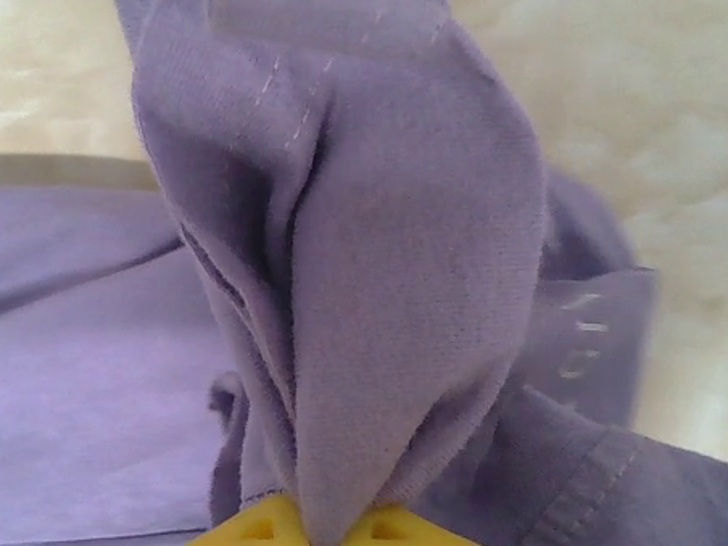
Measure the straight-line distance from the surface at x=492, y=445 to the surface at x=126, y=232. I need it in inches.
Approximately 4.5 inches
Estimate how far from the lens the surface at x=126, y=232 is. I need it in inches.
Approximately 7.1 inches
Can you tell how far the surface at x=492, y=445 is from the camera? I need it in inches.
Approximately 5.6 inches
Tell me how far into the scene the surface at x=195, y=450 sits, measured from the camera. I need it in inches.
Approximately 7.0 inches
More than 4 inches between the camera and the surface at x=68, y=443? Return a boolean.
True
